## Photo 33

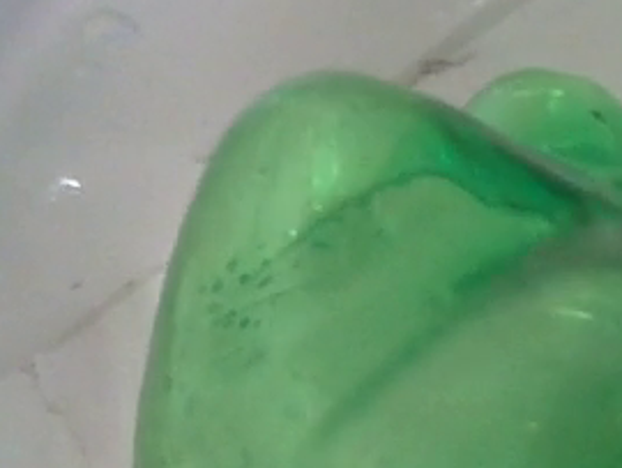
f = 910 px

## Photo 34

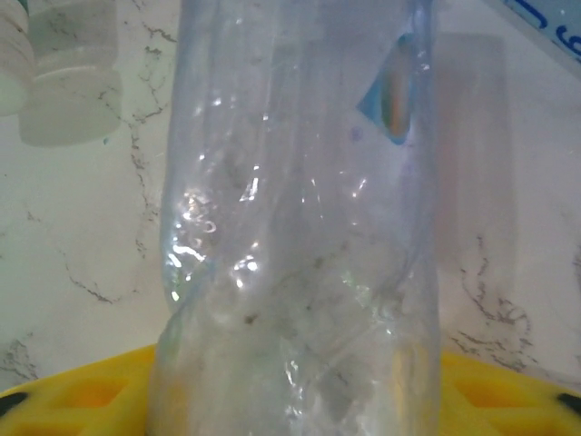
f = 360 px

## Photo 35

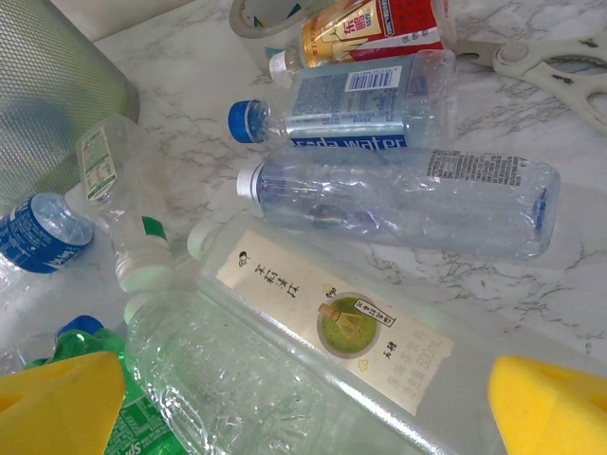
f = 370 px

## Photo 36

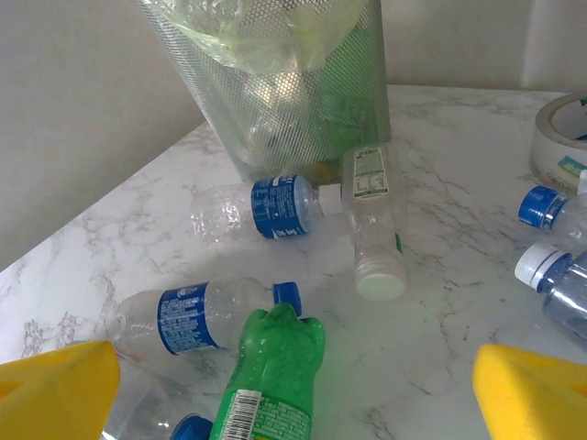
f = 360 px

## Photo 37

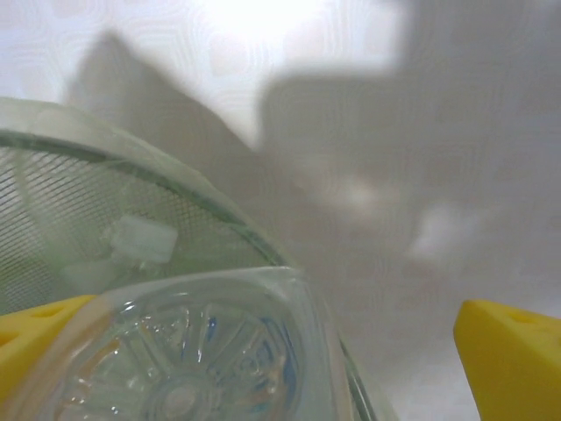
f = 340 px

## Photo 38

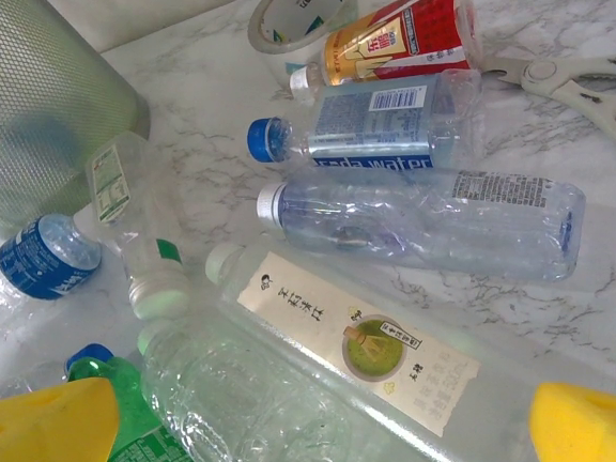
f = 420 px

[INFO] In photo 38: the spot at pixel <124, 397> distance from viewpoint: 25.5 centimetres.
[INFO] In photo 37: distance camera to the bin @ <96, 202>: 17.5 centimetres.
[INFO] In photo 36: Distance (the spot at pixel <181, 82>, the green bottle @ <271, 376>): 66.1 centimetres.
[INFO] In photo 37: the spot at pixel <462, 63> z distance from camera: 19.8 centimetres.
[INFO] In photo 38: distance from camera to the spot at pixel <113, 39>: 57.1 centimetres.
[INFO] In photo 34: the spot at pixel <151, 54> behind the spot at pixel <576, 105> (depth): 3.3 centimetres.
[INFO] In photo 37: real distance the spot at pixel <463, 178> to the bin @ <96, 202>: 23.3 centimetres.
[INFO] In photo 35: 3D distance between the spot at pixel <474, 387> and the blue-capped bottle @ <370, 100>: 15.5 centimetres.
